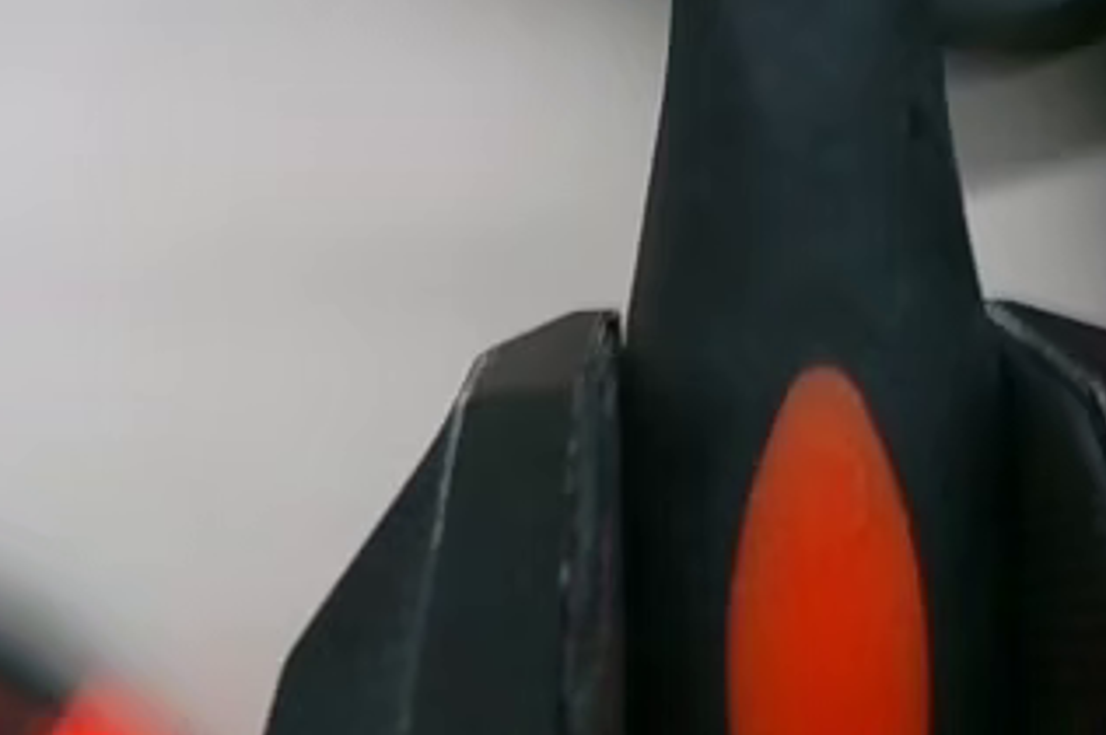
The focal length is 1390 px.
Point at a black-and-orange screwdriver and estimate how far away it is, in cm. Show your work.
Pixel: (817, 474)
Edge pixels: (624, 388), (1002, 384)
Apparent span = sqrt((1002 - 624)**2 + (388 - 384)**2) = 378 px
Physical span ~ 2.1 cm
Distance = focal length * physical span / apparent span = 1390 * 2.1 / 378 = 7.7 cm
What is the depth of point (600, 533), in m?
0.067
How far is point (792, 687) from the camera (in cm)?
7.3
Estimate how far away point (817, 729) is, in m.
0.072
